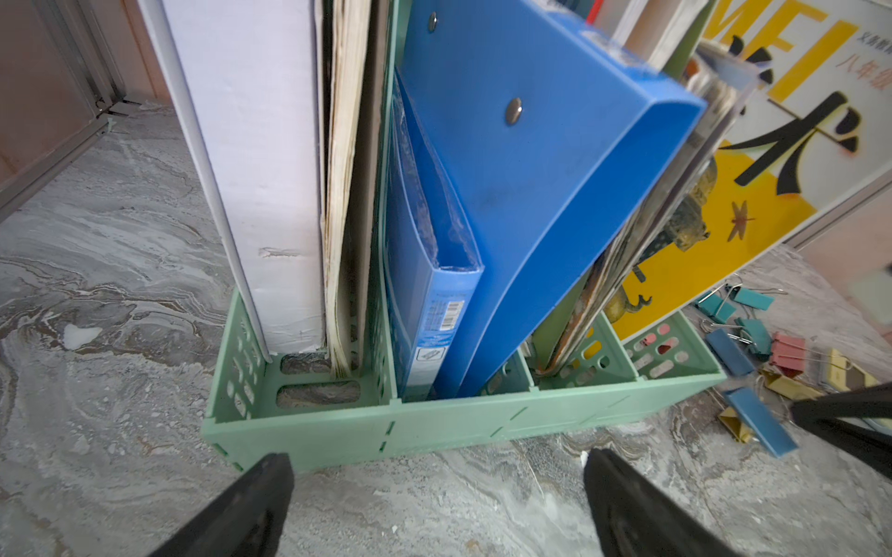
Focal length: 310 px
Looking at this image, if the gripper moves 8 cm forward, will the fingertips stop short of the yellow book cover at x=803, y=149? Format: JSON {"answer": true}
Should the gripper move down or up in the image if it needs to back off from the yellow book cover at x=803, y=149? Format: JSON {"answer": "down"}
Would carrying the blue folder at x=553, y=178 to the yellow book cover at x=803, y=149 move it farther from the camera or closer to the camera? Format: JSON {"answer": "farther"}
